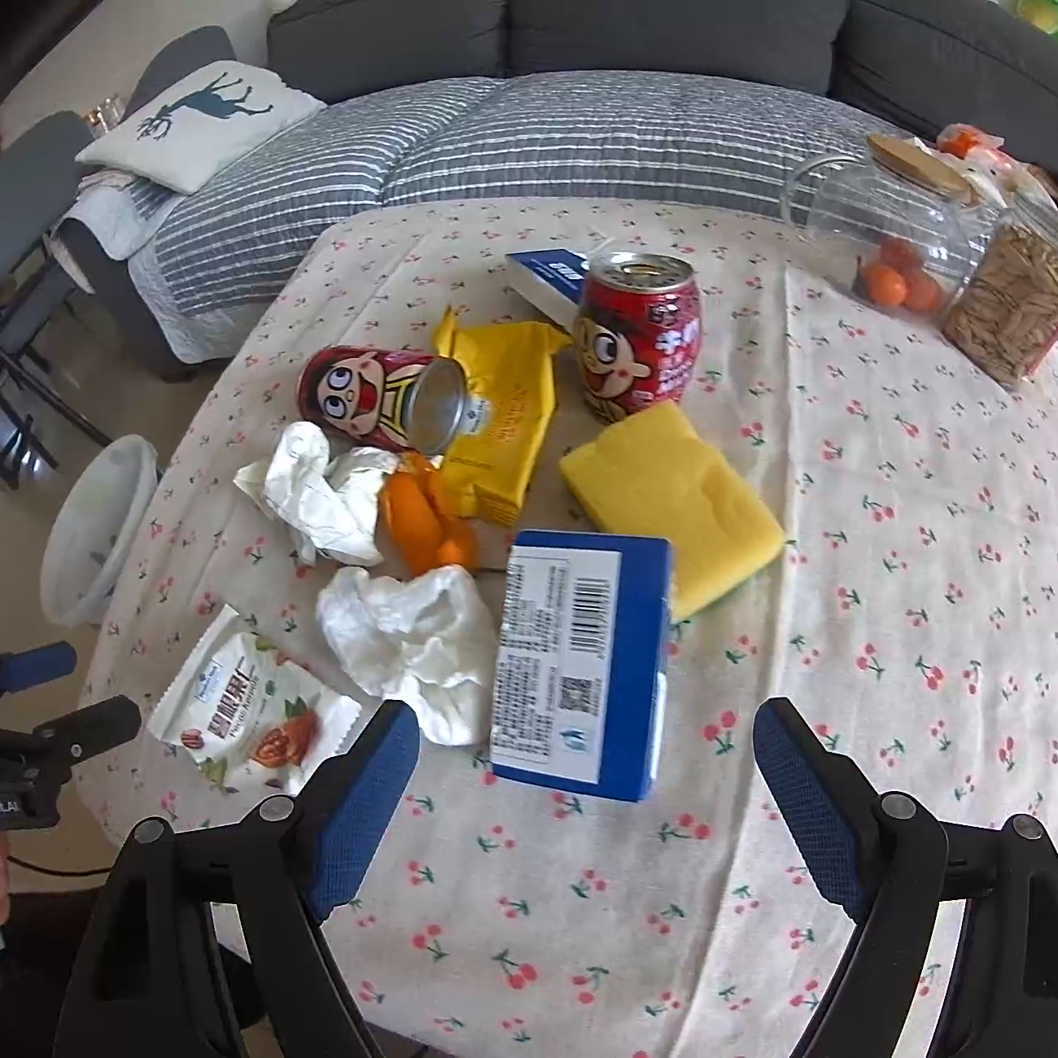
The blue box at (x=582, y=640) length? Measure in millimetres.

The longest side of the blue box at (x=582, y=640) is approximately 91 millimetres.

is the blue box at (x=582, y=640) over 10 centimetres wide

No

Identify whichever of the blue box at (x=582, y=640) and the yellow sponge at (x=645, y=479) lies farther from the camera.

Of the blue box at (x=582, y=640) and the yellow sponge at (x=645, y=479), the camera is farther from the yellow sponge.

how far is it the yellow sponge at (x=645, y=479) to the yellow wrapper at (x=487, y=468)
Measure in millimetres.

Taking depth into account, the yellow sponge at (x=645, y=479) and the yellow wrapper at (x=487, y=468) are 80 millimetres apart.

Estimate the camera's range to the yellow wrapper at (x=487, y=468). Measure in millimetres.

In this image, the depth of the yellow wrapper at (x=487, y=468) is roughly 236 millimetres.

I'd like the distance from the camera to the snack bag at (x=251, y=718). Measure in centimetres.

The distance from the camera to the snack bag at (x=251, y=718) is 19.1 centimetres.

